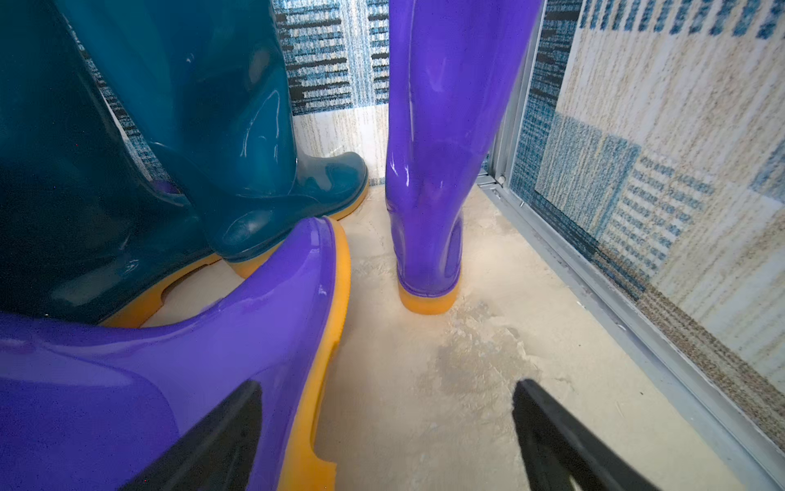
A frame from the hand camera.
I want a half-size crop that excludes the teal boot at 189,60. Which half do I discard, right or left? left
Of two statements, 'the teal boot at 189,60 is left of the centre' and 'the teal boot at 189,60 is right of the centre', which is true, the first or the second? the first
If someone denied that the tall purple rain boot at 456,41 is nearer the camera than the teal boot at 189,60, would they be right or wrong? wrong
